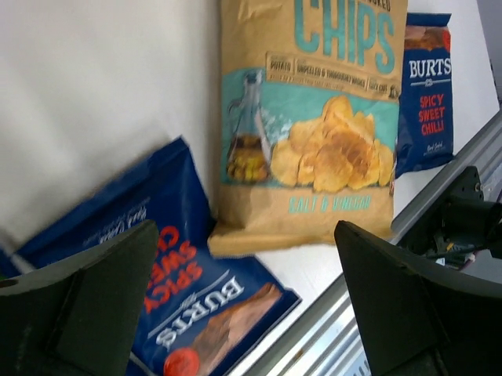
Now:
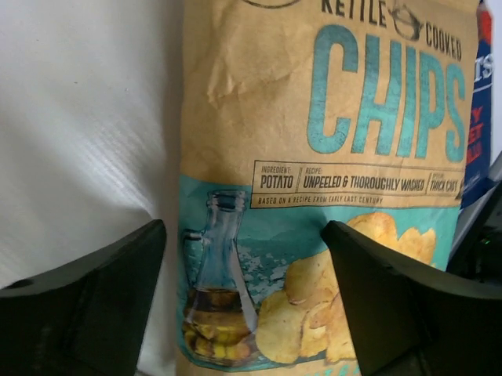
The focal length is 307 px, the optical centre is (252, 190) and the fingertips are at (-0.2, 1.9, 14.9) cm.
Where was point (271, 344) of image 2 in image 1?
[280, 171]
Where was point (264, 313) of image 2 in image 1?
[276, 152]
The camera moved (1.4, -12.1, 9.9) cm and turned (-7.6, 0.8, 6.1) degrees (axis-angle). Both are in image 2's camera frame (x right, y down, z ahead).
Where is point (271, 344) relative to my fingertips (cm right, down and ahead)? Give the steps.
Same point in image 1: (280, 171)
Lens distortion: small
Corrected for the turn = (280, 171) rotated by (7.6, -0.8, -6.1) degrees = (272, 127)
Parallax in y = 127 − 344 = -217 px
Pixels from centre = 127 − 190 = -63 px
Depth = (focal length × move down − pixels from centre × move ahead) / parallax = (307 × (-12.1) − (-63) × 9.9) / (-217) = (-3714.7 − (-623.7)) / (-217) = -3091 / (-217) = 14.2 cm
Right of the camera = (x − centre x) × depth / focal length = (271 − 252) × 14.2 / 307 = 0.9 cm
Down from the camera = (y − centre y) × depth / focal length = (344 − 190) × 14.2 / 307 = 7.1 cm
From the fingertips = (right, down, depth) − fingertips = (0.9, 7.1, 14.2) − (-0.2, 1.9, 14.9) = (1.1, 5.2, -0.7) cm
Between the fingers? no
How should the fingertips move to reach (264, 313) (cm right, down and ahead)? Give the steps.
Same point in image 1: (276, 152)
Lens distortion: small
Corrected for the turn = (276, 152) rotated by (7.6, -0.8, -6.1) degrees = (266, 108)
Parallax in y = 108 − 313 = -205 px
Pixels from centre = 108 − 190 = -82 px
Depth = (focal length × move down − pixels from centre × move ahead) / parallax = (307 × (-12.1) − (-82) × 9.9) / (-205) = (-3714.7 − (-811.8)) / (-205) = -2902.9 / (-205) = 14.2 cm
Right of the camera = (x − centre x) × depth / focal length = (264 − 252) × 14.2 / 307 = 0.6 cm
Down from the camera = (y − centre y) × depth / focal length = (313 − 190) × 14.2 / 307 = 5.7 cm
From the fingertips = (right, down, depth) − fingertips = (0.6, 5.7, 14.2) − (-0.2, 1.9, 14.9) = (0.8, 3.8, -0.7) cm
Between the fingers? no
